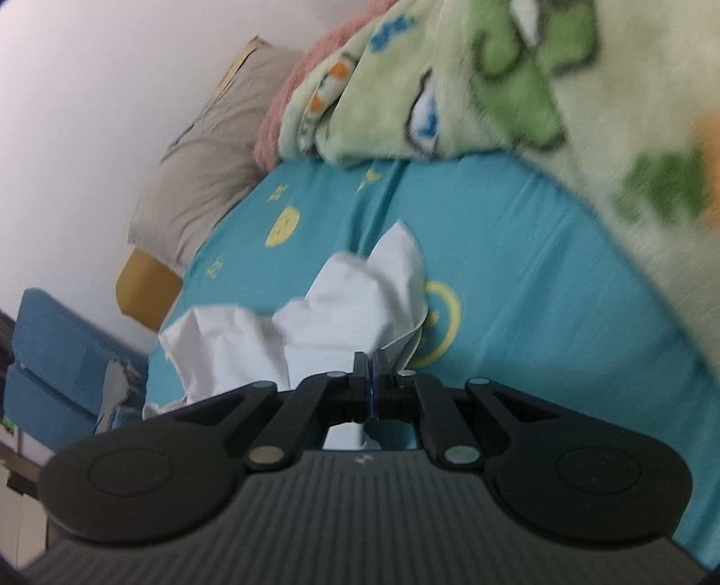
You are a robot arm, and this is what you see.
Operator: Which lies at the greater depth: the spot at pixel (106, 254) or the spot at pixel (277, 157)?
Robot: The spot at pixel (106, 254).
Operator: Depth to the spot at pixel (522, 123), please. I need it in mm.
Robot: Approximately 173 millimeters.
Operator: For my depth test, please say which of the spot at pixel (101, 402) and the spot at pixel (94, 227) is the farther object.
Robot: The spot at pixel (101, 402).
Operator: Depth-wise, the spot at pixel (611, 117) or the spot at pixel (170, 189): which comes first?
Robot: The spot at pixel (611, 117).
